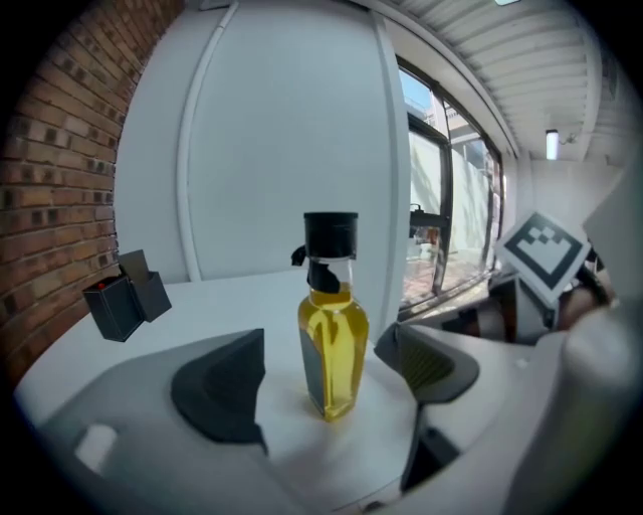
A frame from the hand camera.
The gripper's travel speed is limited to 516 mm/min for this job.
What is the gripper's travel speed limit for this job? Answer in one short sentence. The travel speed limit is 516 mm/min.
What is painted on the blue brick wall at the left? The bricks are reddish-brown, not blue.
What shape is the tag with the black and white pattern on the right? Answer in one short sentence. The tag is square.
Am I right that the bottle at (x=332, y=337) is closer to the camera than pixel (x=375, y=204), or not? yes
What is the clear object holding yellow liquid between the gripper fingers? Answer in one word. Bottle
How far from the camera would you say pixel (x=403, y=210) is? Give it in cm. 64.1
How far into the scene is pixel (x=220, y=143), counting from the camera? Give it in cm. 39.0
